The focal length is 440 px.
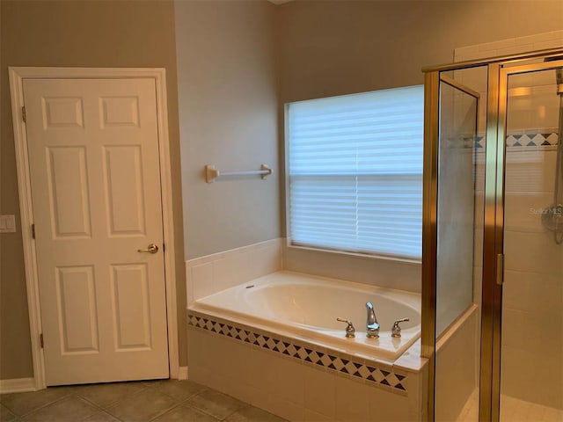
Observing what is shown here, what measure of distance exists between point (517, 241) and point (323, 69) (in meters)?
1.83

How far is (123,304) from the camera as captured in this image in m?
2.94

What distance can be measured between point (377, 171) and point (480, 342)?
4.62ft

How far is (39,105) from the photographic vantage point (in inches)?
108

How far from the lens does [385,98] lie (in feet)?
10.3

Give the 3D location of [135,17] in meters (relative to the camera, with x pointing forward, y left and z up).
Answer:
(2.77, 0.93, 1.23)

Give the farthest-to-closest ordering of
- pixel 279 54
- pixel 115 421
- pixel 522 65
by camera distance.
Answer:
pixel 279 54 → pixel 115 421 → pixel 522 65

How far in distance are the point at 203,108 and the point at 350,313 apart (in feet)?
5.92

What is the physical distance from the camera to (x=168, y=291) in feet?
9.78

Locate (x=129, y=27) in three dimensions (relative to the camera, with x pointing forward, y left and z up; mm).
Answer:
(2771, 959, 1159)

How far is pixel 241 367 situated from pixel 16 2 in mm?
2611

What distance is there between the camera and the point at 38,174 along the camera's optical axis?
2775 mm

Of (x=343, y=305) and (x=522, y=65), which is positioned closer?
(x=522, y=65)

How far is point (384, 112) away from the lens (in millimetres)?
3158

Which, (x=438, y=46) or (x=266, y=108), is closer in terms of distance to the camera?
(x=438, y=46)

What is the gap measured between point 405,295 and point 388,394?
990 mm

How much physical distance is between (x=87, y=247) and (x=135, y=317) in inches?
22.4

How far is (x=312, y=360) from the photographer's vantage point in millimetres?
2416

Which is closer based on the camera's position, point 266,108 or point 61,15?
point 61,15

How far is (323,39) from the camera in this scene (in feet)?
11.0

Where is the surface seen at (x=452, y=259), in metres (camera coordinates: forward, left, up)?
(2.38, -0.93, -0.26)

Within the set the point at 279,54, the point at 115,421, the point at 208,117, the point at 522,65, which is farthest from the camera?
the point at 279,54

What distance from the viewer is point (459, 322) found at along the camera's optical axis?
7.98ft
